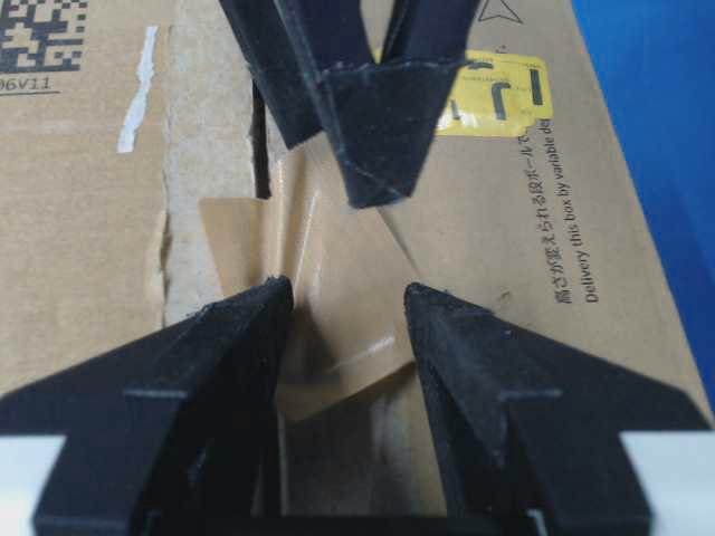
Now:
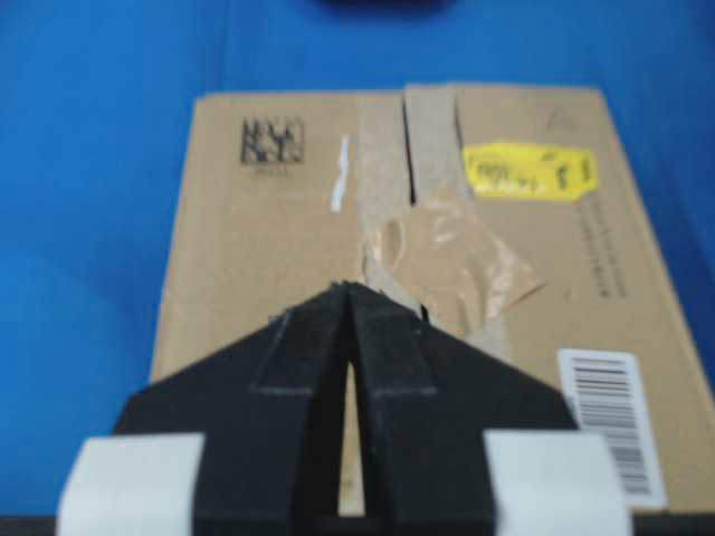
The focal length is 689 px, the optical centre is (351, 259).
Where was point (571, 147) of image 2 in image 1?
[514, 53]
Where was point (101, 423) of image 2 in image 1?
out of view
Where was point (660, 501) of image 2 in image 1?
out of view
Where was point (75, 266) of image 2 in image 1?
out of view
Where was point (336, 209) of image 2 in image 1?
[127, 149]
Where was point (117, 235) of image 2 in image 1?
out of view
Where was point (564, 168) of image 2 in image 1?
[504, 82]
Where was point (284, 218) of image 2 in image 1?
[34, 167]
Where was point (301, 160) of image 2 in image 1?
[74, 65]
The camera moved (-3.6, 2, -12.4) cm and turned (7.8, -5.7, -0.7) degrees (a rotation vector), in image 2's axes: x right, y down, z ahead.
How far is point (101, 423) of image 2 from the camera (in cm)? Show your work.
Match in image 1: out of view, so can't triangulate
Estimated depth ≈ 37.7 cm
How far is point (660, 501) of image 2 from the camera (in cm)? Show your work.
Match in image 1: out of view, so can't triangulate
Estimated depth ≈ 24.3 cm
